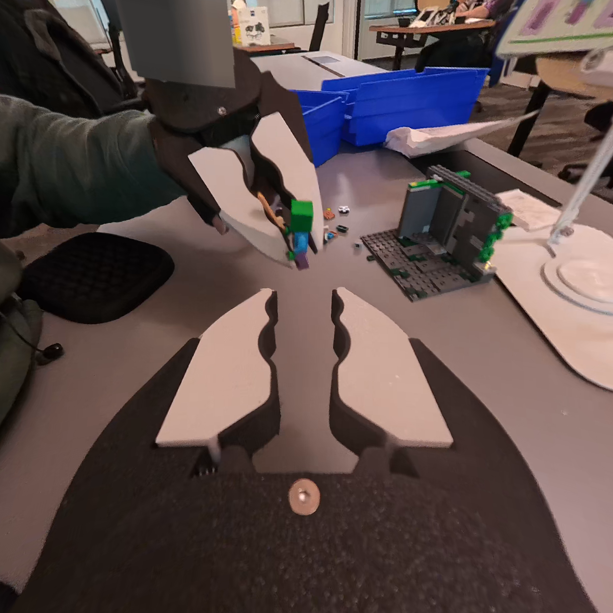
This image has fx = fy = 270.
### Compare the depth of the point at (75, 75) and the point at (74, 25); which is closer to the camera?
It looks like the point at (75, 75) is nearer.

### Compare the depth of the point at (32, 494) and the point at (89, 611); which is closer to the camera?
It looks like the point at (89, 611) is nearer.

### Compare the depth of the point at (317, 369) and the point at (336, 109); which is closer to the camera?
It looks like the point at (317, 369) is nearer.

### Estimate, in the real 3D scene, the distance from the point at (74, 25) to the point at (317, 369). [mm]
Somewhere around 7314 mm.

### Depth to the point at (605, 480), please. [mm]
I'd estimate 170 mm.

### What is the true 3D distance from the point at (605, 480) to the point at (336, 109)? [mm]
About 593 mm.

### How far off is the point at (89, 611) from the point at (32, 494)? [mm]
That's roughly 224 mm.

